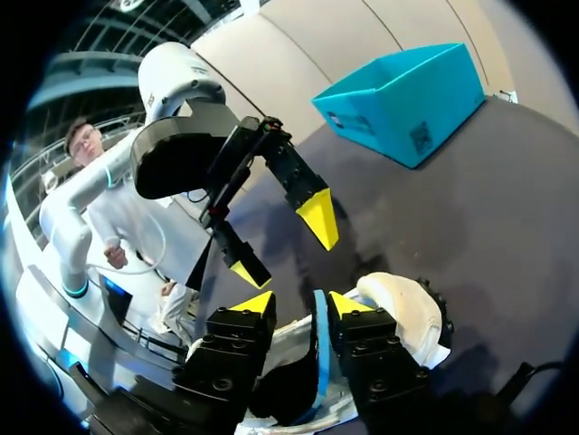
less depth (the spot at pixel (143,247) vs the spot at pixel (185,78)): The spot at pixel (185,78).
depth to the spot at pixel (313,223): 13cm.
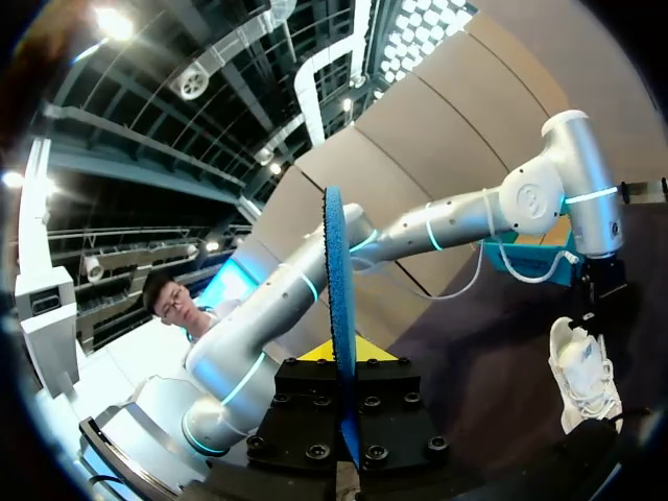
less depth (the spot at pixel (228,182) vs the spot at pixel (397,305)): The spot at pixel (397,305).
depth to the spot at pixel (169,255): 597cm.
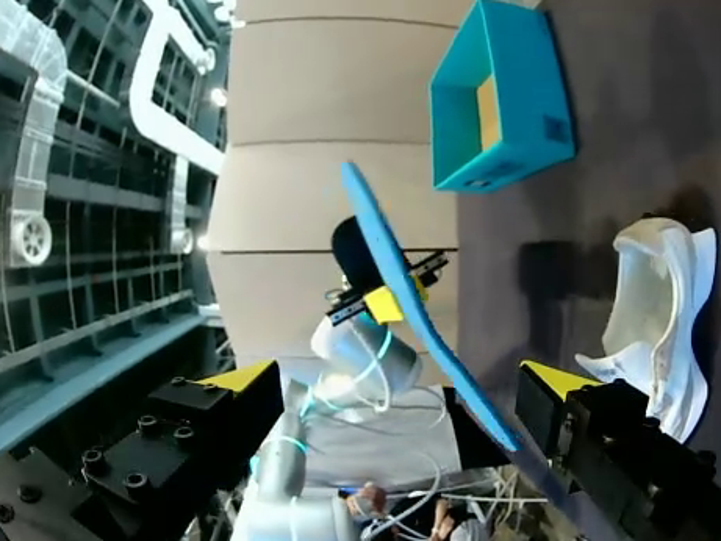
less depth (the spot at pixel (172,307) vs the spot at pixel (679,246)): The spot at pixel (679,246).
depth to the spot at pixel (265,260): 171cm.
